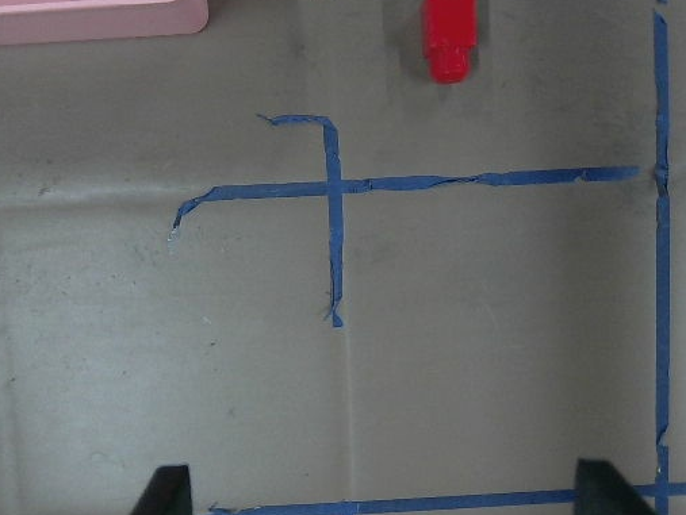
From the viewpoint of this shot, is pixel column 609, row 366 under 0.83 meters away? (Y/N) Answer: Y.
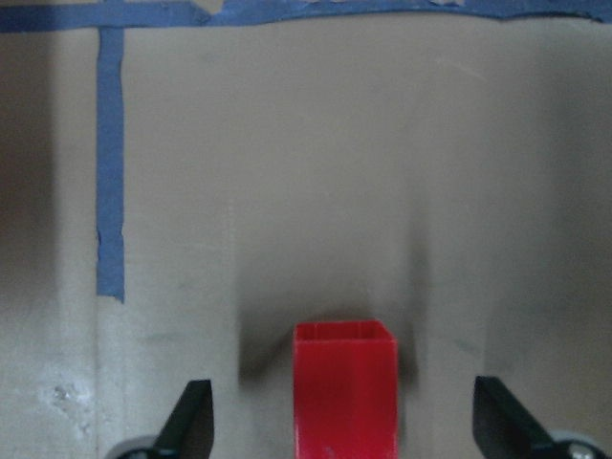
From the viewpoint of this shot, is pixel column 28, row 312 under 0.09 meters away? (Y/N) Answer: N.
